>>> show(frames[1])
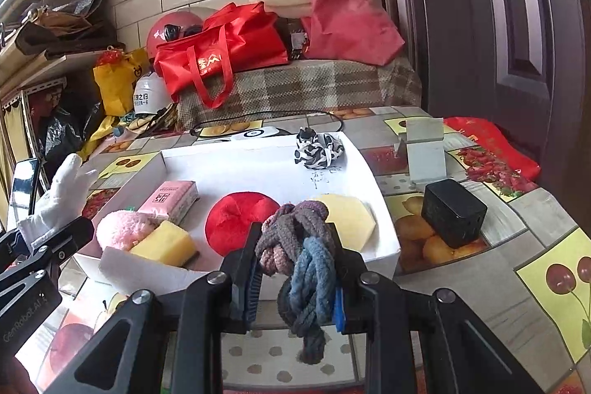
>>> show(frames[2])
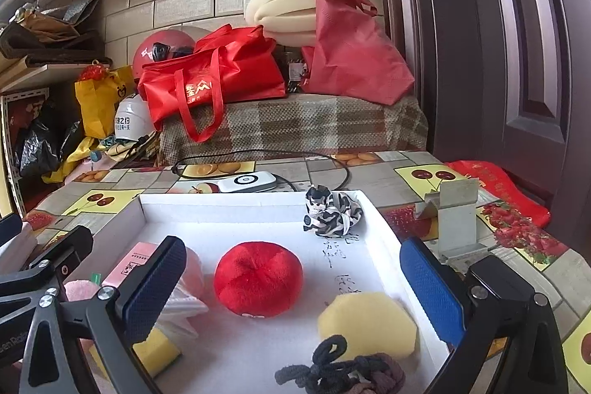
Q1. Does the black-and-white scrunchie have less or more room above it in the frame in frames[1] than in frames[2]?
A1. less

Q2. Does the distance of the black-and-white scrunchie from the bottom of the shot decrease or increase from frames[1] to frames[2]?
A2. decrease

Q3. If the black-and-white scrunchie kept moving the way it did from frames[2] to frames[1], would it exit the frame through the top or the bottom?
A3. the top

